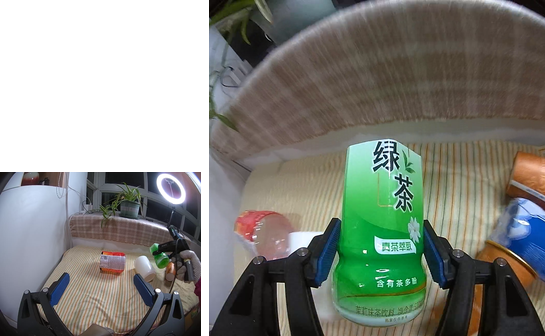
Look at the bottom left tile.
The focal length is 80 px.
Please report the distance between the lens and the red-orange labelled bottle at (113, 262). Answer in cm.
around 28.3 centimeters

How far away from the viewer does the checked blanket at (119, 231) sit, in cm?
around 40.4 centimeters

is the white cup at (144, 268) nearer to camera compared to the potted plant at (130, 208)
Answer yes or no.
yes

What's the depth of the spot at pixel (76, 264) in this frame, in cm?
around 35.4 centimeters

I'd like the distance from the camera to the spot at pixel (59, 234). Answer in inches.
around 15.4 inches

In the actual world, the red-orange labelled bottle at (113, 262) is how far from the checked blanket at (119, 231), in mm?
around 201 millimeters

